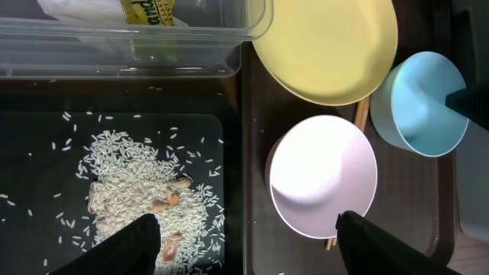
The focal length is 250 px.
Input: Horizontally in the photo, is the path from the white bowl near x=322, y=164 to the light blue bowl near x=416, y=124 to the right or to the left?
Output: Right.
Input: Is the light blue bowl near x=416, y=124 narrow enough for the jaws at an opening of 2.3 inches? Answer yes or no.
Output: No.
